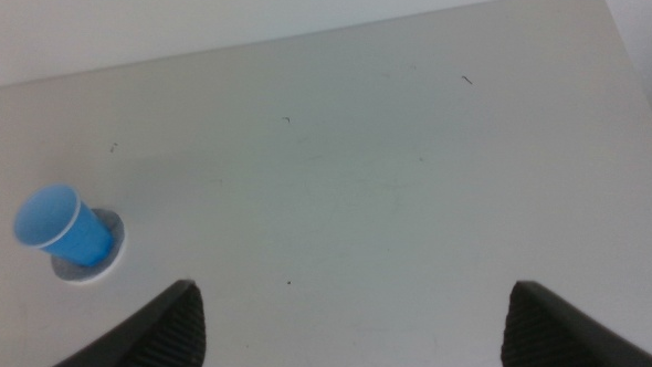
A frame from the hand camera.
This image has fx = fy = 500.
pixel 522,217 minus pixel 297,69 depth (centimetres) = -17.2
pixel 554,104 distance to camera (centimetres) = 53.0
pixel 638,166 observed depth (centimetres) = 47.3
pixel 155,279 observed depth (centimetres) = 51.8
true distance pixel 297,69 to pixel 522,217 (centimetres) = 33.1
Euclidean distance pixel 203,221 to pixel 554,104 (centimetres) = 39.4
